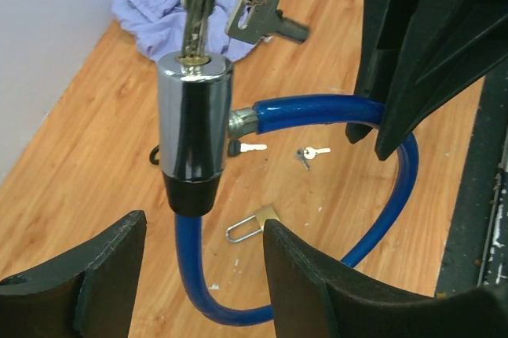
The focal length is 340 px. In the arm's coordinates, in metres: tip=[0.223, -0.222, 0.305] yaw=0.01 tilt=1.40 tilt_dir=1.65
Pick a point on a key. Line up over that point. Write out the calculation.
Key: at (310, 153)
Where the gripper would land: (203, 222)
Gap right in the picture ≈ 0.048 m
Gap up in the picture ≈ 0.207 m
Picture right, in the arm's axes = (cos(yaw), sin(yaw)) = (cos(0.01), sin(0.01)) = (1.000, 0.010)
Picture up, in the arm's axes = (-sin(yaw), cos(yaw)) = (-0.010, 1.000)
Move = gap right × picture right + gap up × picture up = 0.048 × (1.000, 0.010) + 0.207 × (-0.010, 1.000) = (0.046, 0.207) m
Goal = tip + move = (0.223, -0.222) + (0.046, 0.207) = (0.269, -0.015) m
Distance to move = √(0.046² + 0.207²) = 0.212 m
Already lined up (within 0.02 m)? 0.212 ≥ 0.02, so no
